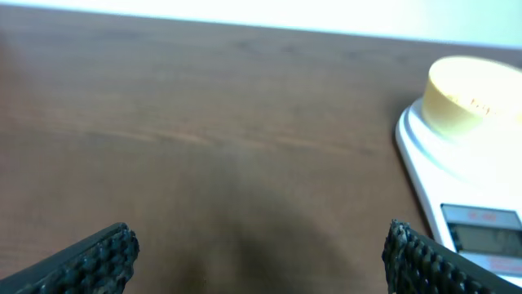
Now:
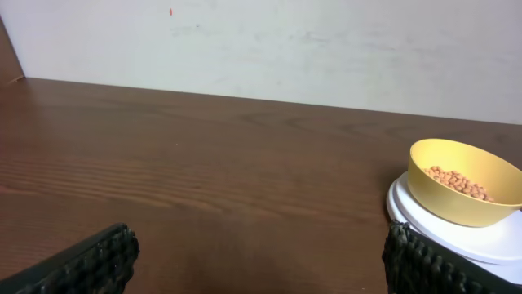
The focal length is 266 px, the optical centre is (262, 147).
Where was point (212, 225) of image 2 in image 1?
[203, 159]
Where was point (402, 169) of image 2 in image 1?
[414, 96]
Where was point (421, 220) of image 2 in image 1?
[436, 148]
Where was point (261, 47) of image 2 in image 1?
out of view
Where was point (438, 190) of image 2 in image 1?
[461, 116]
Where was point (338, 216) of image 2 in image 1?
[342, 148]
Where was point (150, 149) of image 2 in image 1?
[131, 81]
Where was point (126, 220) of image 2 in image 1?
[106, 155]
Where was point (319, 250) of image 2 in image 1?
[321, 182]
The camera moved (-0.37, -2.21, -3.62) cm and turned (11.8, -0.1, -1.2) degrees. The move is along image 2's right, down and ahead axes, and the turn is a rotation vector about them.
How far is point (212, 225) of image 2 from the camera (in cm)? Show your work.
Match in image 1: (203, 159)
Lens distortion: small
Corrected for the turn = (203, 159) rotated by (-11.8, 0.1, 1.2) degrees = (201, 214)
Disparity in x = 201 - 212 = -11 px
Pixels from centre = 201 - 262 = -61 px
Depth = (focal length · move right - pixels from centre · move ahead) / disparity = (266 · (-0.37) - (-61) · (-3.62)) / (-11) = (-98.42 - 220.82) / (-11) = -319.24 / (-11) = 29.0 cm
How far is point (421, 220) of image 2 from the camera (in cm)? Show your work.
Match in image 1: (436, 148)
Lens distortion: small
Corrected for the turn = (436, 148) rotated by (-11.8, 0.1, 1.2) degrees = (440, 207)
Disparity in x = 440 - 421 = 19 px
Pixels from centre = 440 - 262 = 178 px
Depth = (focal length · move right - pixels from centre · move ahead) / disparity = (266 · (-0.37) - 178 · (-3.62)) / 19 = (-98.42 - (-644.36)) / 19 = 545.94 / 19 = 28.7 cm
